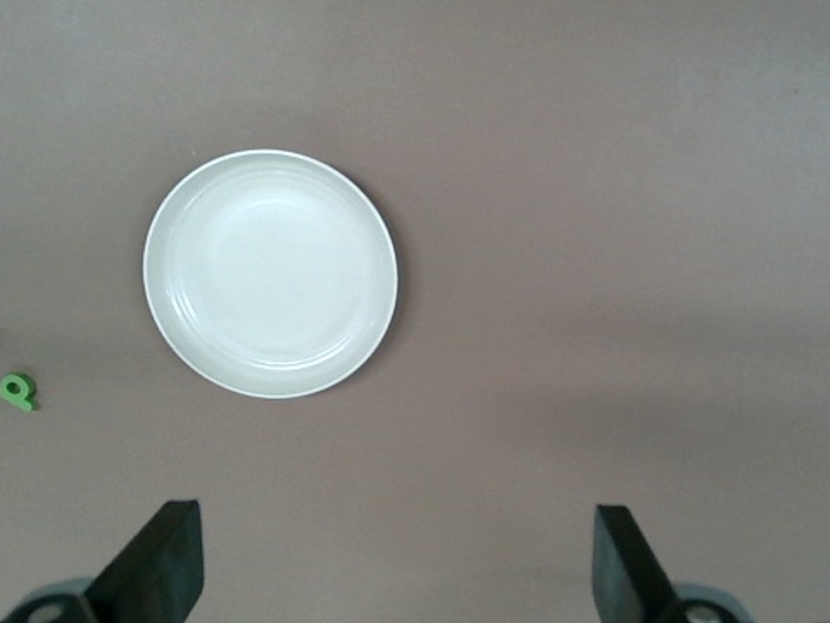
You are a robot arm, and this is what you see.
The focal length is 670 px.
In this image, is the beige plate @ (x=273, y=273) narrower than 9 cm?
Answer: no
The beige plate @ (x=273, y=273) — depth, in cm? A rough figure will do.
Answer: 54 cm or so.
